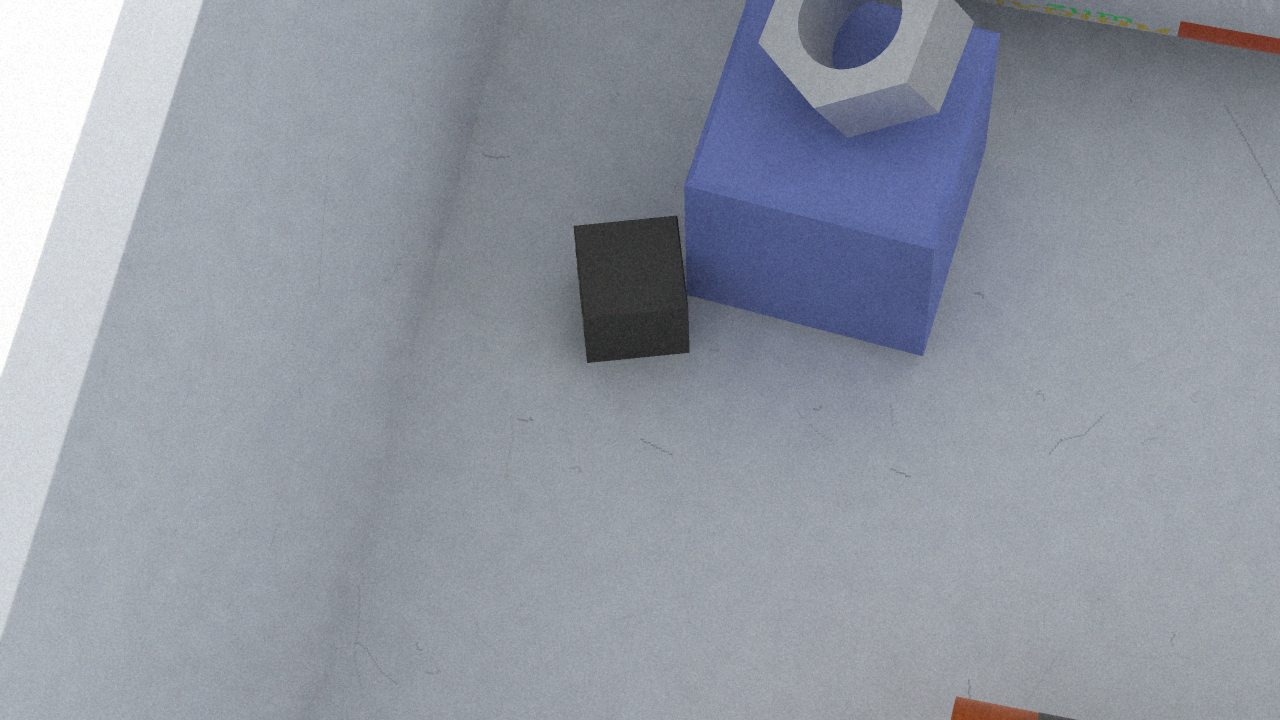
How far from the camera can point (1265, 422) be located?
72.7 cm

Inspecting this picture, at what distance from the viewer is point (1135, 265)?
2.436ft

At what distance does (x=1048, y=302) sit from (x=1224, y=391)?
0.128ft

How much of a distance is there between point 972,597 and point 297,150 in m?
0.182

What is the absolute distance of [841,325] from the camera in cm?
73.2

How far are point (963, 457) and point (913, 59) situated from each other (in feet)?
0.291

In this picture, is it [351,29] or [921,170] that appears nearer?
[351,29]

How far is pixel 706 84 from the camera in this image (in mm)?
763

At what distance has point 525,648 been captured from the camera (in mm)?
710

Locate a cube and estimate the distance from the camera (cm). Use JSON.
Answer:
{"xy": [632, 289], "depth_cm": 72.0}

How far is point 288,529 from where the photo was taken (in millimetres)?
650

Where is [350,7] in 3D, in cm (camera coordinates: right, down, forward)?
(-4.8, -5.9, 61.9)

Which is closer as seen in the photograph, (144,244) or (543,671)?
(144,244)

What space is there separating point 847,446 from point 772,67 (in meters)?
0.077

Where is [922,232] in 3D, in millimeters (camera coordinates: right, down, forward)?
(53, -24, 692)

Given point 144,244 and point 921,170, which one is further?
point 921,170

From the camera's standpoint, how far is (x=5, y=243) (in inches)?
29.69

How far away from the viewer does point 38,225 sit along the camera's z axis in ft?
2.479
